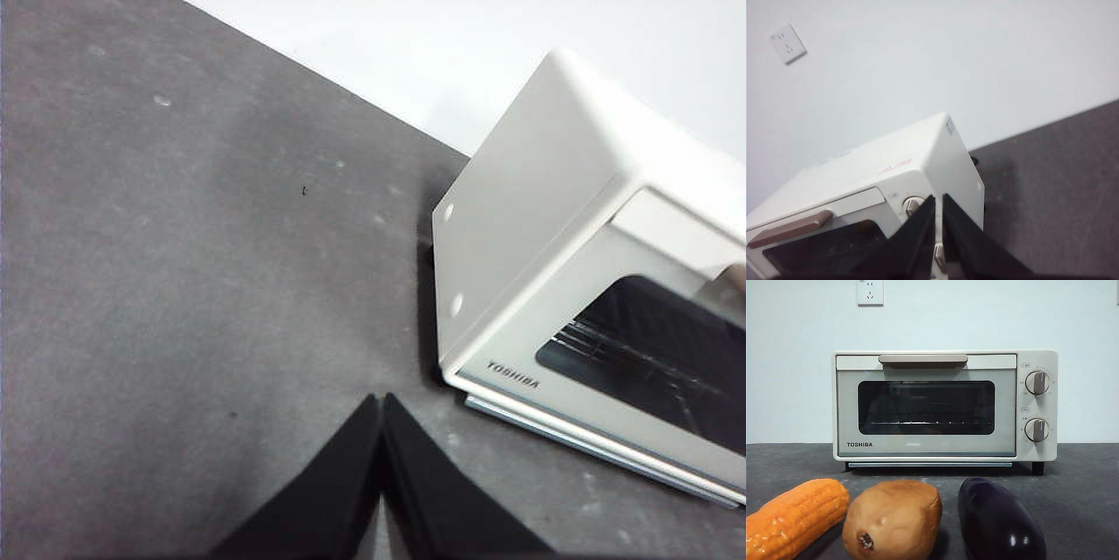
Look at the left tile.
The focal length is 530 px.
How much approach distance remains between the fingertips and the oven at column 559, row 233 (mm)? 180 mm.
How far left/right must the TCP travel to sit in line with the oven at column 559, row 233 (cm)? Right: 9.8 cm.
